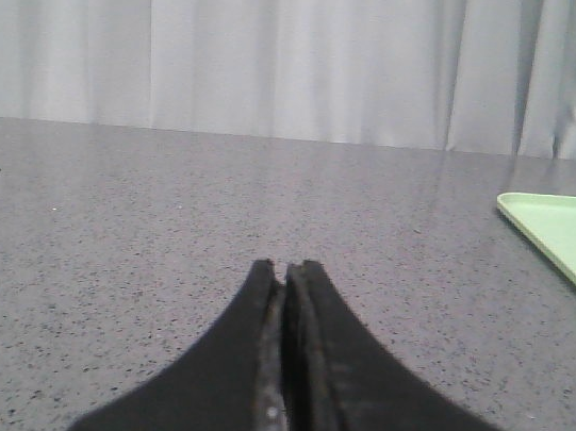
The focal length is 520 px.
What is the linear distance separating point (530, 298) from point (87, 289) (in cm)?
29.2

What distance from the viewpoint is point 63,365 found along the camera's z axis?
0.267 metres

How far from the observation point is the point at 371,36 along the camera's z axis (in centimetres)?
71.7

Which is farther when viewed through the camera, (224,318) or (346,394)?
(224,318)

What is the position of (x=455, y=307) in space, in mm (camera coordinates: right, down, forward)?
(109, 59, 345)

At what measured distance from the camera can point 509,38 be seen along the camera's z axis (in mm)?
713

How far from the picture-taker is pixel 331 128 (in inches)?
30.27

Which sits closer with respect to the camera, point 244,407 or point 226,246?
point 244,407

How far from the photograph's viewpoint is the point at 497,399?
264 millimetres

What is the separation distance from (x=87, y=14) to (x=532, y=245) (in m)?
0.630

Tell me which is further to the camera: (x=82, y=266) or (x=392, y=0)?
(x=392, y=0)

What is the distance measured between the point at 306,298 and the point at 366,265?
11.60 inches

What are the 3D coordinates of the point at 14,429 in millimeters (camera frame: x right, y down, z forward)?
(-114, 89, 227)

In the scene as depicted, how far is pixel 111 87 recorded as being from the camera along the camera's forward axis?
0.752 m

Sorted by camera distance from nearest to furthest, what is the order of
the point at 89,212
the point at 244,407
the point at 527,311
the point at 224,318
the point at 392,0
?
the point at 244,407
the point at 224,318
the point at 527,311
the point at 89,212
the point at 392,0

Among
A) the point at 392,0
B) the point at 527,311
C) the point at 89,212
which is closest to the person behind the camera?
the point at 527,311

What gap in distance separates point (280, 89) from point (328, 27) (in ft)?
0.362

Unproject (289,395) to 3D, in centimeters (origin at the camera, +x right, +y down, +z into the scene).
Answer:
(0.0, 3.4, 10.2)

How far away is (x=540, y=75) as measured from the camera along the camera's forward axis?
0.733 meters

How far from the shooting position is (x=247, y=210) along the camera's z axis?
0.482m

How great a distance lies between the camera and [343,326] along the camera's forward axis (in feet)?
0.295

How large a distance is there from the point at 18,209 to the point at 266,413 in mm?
447

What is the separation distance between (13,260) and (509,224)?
417 millimetres
